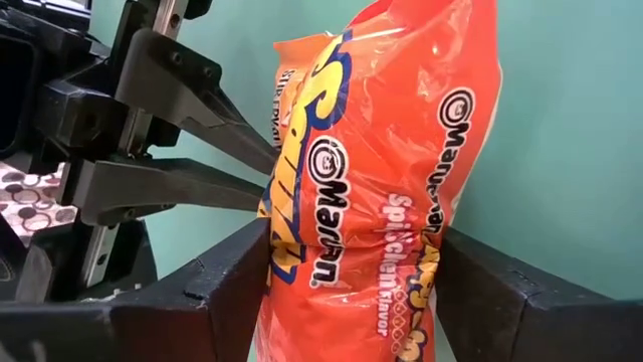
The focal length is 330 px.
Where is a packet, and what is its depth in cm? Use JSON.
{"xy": [389, 96], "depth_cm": 7.1}
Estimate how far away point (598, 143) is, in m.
0.080
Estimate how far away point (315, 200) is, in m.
0.080
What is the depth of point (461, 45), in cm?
6.8
